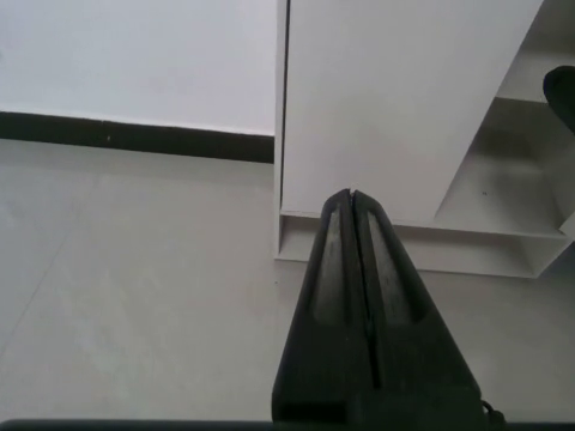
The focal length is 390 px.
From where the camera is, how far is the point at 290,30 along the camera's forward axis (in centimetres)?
39.3

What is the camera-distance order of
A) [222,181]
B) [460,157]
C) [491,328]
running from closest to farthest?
[460,157], [491,328], [222,181]

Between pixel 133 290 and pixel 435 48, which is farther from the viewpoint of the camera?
pixel 133 290

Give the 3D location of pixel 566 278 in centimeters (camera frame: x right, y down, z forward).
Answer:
(54.7, 12.4, 71.6)

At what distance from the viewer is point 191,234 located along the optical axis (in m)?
0.728

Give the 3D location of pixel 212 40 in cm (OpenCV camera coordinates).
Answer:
(-12.6, -29.7, 67.1)

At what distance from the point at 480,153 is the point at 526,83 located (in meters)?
0.213

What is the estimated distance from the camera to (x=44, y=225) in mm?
724

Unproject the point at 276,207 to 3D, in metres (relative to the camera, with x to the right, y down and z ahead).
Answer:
(-0.017, -0.012, 0.594)

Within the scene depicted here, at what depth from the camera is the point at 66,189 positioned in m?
0.774

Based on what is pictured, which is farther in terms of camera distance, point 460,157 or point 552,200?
point 552,200

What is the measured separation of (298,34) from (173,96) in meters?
0.427

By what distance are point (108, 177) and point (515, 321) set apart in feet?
2.673

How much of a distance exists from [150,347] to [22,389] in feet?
0.555

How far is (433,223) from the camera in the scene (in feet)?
1.992

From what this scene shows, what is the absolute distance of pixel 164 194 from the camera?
30.71 inches

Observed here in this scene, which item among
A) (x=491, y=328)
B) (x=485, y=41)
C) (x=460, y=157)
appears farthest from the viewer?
(x=491, y=328)

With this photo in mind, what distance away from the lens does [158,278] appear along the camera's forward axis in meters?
0.670

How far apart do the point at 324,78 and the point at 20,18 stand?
1.844ft

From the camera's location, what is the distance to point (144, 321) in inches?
24.49

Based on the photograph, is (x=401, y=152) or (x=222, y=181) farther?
(x=222, y=181)

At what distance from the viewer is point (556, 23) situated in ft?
1.968

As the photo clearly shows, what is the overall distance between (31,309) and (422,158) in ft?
2.051
